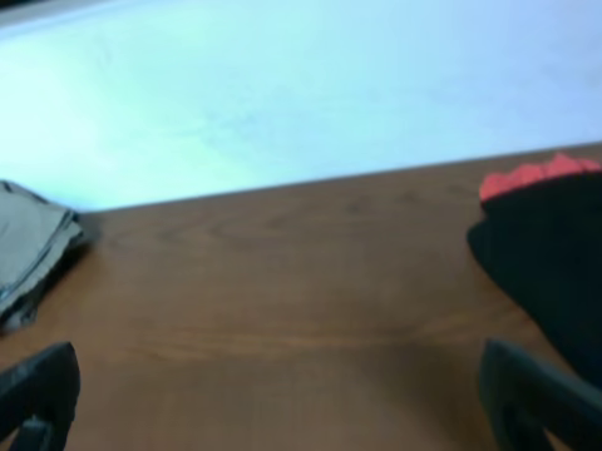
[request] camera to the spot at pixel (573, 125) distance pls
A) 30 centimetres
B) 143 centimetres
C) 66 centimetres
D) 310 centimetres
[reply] C
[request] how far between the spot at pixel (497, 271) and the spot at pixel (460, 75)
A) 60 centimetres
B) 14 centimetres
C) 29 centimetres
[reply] C
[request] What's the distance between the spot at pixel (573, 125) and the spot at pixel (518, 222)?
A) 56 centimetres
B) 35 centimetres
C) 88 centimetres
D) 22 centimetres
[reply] D
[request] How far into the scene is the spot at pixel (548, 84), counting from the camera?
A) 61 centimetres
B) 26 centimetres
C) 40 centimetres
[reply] A
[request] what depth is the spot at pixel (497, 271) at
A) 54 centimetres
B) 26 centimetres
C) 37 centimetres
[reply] A
